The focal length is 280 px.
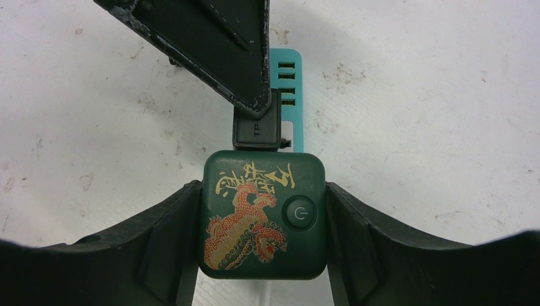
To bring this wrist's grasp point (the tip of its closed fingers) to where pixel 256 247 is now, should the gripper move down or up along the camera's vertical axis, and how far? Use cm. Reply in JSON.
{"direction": "down", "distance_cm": 2.1}

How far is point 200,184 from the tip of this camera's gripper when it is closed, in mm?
33

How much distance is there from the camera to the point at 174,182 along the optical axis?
8.58 inches

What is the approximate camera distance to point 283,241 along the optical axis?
4.61 inches

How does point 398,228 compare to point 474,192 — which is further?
point 474,192

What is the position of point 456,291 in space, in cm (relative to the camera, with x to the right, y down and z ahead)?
(3.3, 2.4, 4.8)

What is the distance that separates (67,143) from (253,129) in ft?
0.58

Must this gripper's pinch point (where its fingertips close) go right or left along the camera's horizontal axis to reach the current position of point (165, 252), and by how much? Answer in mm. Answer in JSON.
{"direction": "left", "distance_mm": 30}

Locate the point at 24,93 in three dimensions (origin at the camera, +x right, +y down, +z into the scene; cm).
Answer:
(-21.0, -5.1, 23.6)

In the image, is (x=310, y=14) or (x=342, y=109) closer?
(x=342, y=109)

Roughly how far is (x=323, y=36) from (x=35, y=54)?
10.31 inches

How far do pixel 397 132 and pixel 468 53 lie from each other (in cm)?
11.1

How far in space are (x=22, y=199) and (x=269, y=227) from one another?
0.701 feet

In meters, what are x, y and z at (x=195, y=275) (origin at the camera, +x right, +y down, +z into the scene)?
(-0.033, 0.056, 0.125)

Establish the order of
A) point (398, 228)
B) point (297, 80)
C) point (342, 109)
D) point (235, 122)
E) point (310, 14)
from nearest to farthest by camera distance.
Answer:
point (398, 228) < point (235, 122) < point (297, 80) < point (342, 109) < point (310, 14)

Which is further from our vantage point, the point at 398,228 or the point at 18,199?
the point at 18,199

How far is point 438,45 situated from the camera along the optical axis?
0.838 ft

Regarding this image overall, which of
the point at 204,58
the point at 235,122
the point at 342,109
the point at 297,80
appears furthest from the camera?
the point at 342,109

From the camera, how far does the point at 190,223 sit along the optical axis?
116 millimetres

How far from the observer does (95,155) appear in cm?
22.3

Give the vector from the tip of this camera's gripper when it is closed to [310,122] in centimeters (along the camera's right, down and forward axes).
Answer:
(3.9, -4.3, 8.4)

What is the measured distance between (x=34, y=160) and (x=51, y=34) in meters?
0.12

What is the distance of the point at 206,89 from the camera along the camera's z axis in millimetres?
240

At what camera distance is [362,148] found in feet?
0.75

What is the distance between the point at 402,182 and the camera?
8.69 inches

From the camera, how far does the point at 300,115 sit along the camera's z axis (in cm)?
20.2

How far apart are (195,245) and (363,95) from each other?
0.19 m
